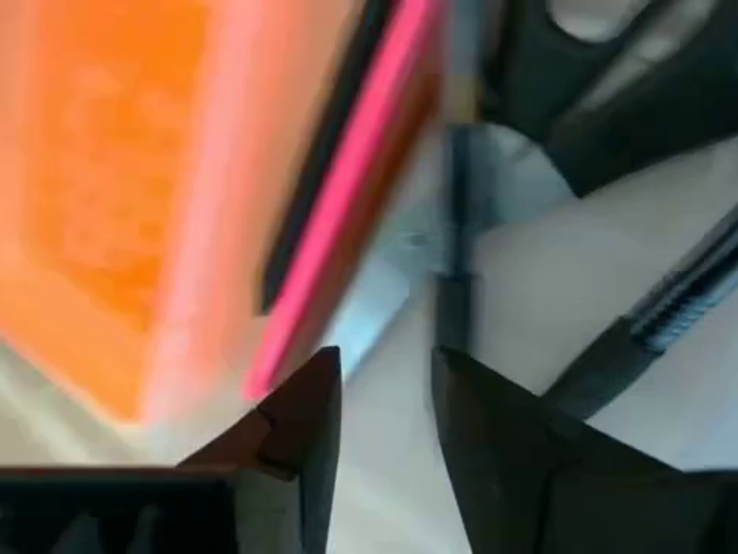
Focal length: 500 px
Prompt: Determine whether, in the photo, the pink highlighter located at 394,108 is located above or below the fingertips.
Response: above

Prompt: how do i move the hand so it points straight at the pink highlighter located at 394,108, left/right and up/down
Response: right: 0.3 centimetres, up: 5.2 centimetres

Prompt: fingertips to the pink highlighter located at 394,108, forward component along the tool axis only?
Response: about 2.8 centimetres

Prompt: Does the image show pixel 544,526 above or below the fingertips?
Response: below

